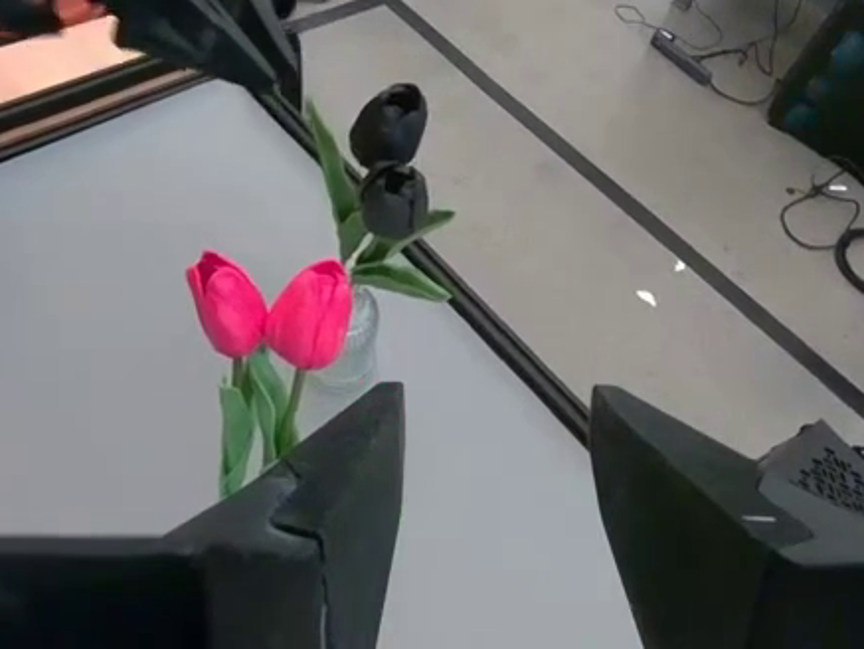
the black tulip at pixel (x=388, y=127) L-R distance from jaws = Left by 3.5 centimetres.
the broad leaf at pixel (x=388, y=276) L-R distance from jaws = Left by 4.2 centimetres.
the pink bud at pixel (x=309, y=319) L-R distance from jaws = Left by 6.4 centimetres.
